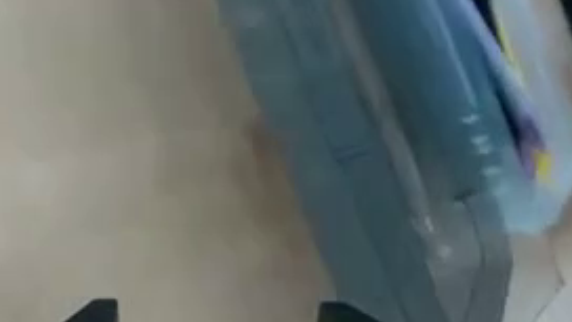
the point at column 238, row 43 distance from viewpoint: 0.231m
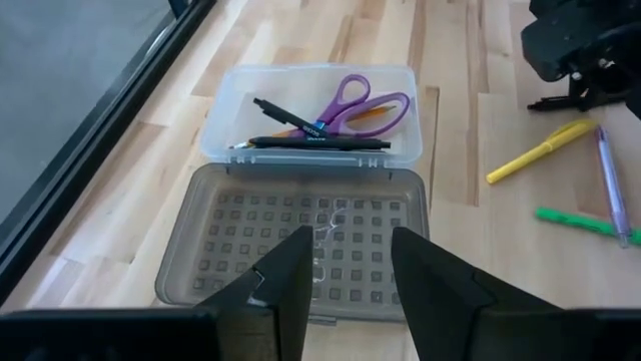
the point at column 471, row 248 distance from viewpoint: 0.283m
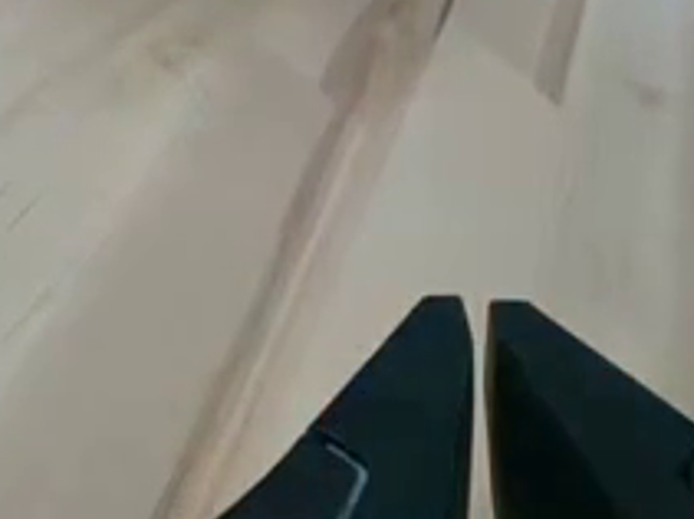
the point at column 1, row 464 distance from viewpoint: 0.155m
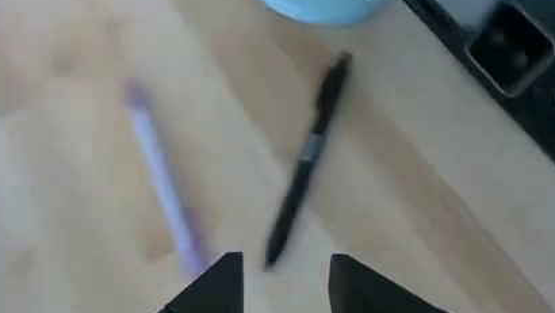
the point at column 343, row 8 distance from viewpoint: 0.316m
